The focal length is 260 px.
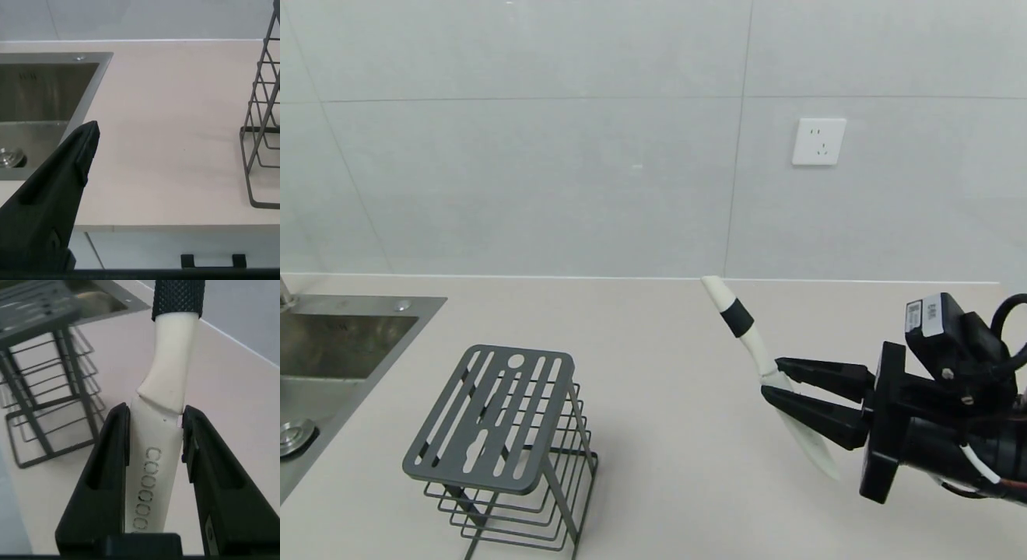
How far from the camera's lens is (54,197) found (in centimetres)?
8.7

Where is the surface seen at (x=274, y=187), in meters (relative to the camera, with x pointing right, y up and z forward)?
(0.183, -0.065, 0.325)

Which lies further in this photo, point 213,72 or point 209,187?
point 213,72

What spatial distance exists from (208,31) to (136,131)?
44.7cm

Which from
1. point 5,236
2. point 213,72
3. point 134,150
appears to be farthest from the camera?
point 213,72

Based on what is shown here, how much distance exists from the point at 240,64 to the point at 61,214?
0.612 m

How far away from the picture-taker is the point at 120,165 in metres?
0.388

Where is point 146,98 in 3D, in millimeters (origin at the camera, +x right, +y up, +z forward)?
(14, 81, 510)

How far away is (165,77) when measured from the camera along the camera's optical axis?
570 mm

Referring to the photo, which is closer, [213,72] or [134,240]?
[134,240]

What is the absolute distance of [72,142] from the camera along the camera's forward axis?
113mm

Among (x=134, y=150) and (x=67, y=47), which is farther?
(x=67, y=47)

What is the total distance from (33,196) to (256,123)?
0.417 metres

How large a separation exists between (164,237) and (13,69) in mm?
570

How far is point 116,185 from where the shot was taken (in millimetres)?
361

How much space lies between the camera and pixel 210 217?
306 millimetres

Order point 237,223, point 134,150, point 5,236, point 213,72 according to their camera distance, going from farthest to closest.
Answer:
point 213,72 → point 134,150 → point 237,223 → point 5,236

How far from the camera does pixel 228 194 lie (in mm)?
327

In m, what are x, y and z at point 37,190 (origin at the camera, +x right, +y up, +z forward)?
(-0.033, -0.017, 0.090)

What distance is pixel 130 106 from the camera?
49.9 centimetres

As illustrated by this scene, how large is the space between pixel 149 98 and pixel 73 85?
0.844 feet

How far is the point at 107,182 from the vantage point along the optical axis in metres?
0.366

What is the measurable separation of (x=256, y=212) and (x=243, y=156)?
0.091m
